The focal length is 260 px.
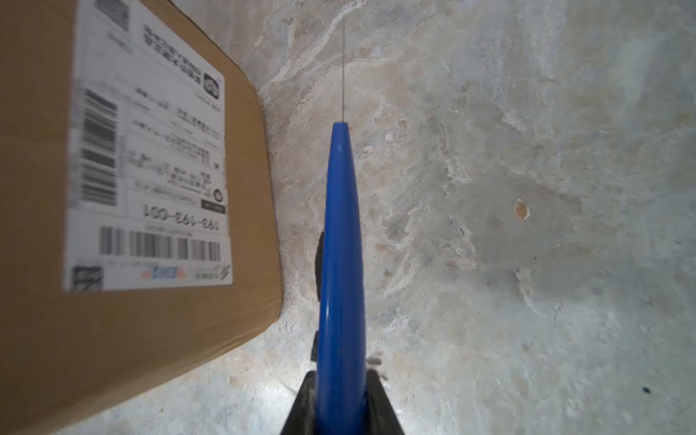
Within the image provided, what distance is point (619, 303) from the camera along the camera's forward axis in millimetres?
142

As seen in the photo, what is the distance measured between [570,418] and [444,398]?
0.209 ft

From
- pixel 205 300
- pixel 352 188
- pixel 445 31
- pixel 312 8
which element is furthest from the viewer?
pixel 312 8

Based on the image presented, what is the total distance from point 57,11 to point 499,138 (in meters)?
0.212

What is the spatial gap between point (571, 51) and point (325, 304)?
0.642 ft

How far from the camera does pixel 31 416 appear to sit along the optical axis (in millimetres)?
66

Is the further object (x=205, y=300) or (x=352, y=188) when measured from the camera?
(x=205, y=300)

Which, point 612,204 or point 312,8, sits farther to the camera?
point 312,8

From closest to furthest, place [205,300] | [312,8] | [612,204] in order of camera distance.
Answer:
[205,300], [612,204], [312,8]

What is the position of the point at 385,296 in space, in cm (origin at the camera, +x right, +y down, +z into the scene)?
(2.5, 5.2, 17.6)

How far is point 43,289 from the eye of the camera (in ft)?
0.241

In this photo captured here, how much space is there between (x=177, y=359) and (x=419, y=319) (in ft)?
0.446

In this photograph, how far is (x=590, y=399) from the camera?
0.456 ft

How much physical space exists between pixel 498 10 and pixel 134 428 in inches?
17.08

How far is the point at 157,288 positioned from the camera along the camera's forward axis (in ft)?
0.349

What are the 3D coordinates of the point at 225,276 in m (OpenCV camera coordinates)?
(-0.070, 0.032, 0.144)

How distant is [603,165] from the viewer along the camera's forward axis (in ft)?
0.500

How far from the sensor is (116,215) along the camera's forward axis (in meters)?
0.098

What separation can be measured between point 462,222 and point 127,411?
342mm

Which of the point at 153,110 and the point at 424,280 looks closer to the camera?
the point at 153,110

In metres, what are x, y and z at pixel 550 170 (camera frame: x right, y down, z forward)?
(0.116, -0.024, 0.159)

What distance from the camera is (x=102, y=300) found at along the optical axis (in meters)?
0.087

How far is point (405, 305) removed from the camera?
0.171 m
